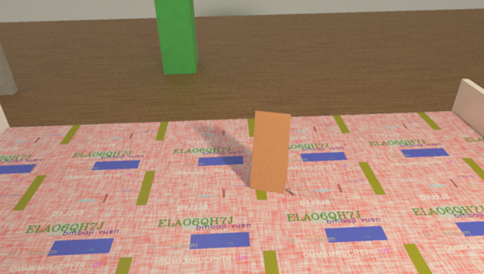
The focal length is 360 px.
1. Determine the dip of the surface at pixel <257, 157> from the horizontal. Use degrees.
approx. 71°
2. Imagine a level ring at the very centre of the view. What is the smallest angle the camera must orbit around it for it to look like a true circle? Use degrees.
approx. 58°
